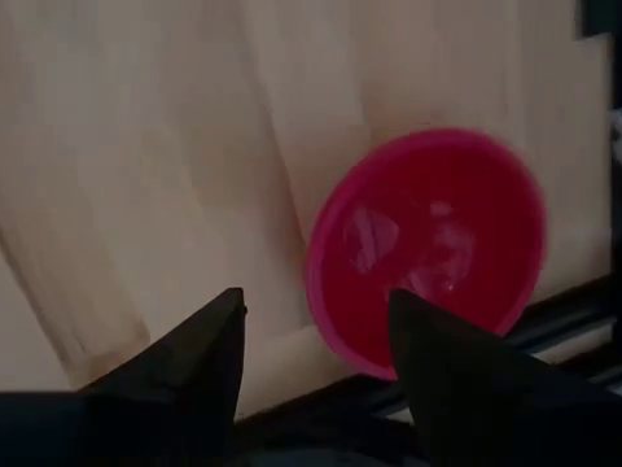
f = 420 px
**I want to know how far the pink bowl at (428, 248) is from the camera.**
25 cm

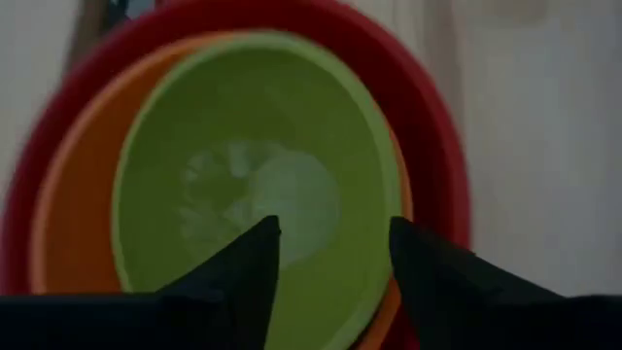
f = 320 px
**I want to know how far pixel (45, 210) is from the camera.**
19 cm

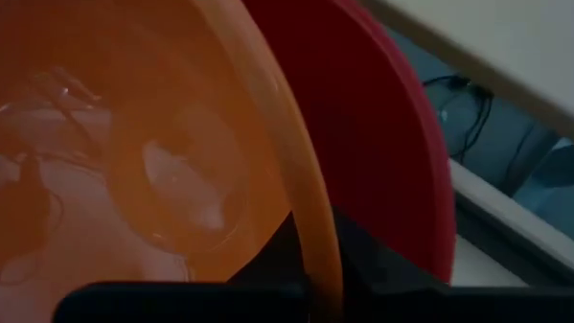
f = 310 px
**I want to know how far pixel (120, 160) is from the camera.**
15 cm

